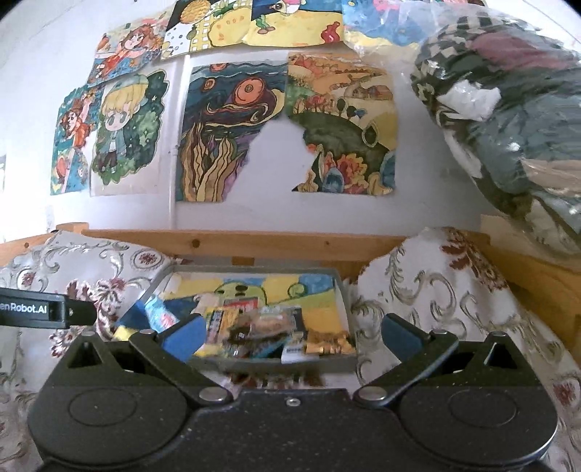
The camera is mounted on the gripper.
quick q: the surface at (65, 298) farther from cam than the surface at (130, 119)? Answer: no
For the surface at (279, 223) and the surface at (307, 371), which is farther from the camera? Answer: the surface at (279, 223)
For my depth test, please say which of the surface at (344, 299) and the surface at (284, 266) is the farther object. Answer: the surface at (284, 266)
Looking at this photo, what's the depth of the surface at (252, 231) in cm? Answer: around 57.7 cm
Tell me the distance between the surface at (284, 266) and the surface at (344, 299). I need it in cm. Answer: around 16.4 cm
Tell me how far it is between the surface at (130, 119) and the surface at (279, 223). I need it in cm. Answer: around 52.6 cm
